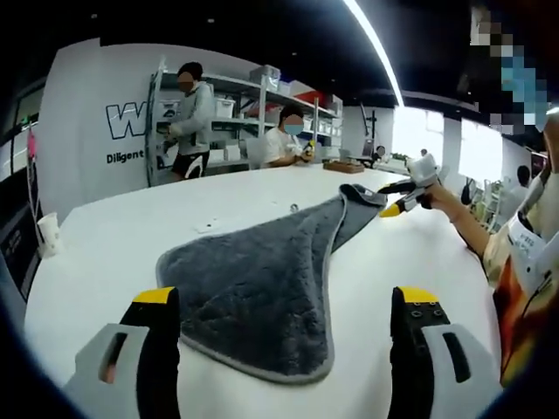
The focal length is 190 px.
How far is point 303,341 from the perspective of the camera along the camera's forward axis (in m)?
0.144

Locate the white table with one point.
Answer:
(113, 253)

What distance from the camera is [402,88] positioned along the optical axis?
356.8 centimetres

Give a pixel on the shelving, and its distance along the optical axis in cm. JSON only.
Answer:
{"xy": [239, 105], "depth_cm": 276.8}

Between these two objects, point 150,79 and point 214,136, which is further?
point 214,136

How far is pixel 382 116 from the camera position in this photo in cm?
487.5

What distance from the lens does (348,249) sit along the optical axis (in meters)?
0.324

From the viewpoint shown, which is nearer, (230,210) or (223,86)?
(230,210)

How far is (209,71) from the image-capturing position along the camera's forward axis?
2142 mm

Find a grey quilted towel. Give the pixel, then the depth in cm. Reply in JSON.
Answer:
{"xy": [261, 284], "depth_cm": 21.9}

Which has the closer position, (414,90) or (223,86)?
(223,86)

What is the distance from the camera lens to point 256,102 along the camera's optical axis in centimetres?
295.4

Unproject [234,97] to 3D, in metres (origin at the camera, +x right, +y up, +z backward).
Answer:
(-0.823, 1.886, -2.643)

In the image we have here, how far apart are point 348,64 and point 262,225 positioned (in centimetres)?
423.7

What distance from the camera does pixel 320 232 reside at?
1.156 feet

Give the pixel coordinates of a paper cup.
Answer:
[49,234]

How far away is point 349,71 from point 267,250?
4625 mm

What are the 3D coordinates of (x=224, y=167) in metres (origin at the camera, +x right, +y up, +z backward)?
(-0.919, 0.658, -2.768)

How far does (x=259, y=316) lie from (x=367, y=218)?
375 millimetres

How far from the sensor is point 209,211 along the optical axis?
1.544ft

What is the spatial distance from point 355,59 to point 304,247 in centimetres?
411.8

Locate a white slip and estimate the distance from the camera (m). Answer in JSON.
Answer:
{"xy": [211, 229], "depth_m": 0.374}
